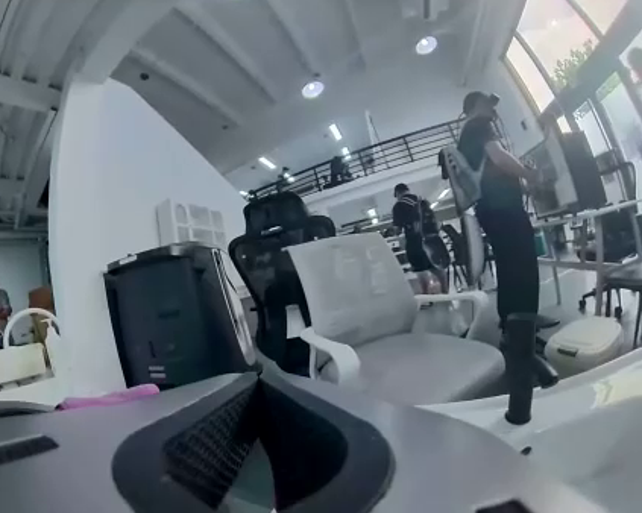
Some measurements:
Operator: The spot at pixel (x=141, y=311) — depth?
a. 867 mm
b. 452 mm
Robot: a. 867 mm
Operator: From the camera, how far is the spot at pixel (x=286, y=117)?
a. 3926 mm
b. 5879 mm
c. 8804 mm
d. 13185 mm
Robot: b. 5879 mm
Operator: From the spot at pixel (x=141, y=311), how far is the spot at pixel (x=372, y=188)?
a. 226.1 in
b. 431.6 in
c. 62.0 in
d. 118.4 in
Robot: a. 226.1 in
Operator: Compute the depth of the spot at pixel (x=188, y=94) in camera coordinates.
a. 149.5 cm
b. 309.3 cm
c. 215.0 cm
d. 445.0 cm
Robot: d. 445.0 cm
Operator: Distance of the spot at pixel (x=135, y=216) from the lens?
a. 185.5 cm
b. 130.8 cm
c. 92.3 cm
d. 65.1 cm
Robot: a. 185.5 cm
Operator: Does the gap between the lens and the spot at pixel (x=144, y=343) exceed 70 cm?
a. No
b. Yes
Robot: b. Yes
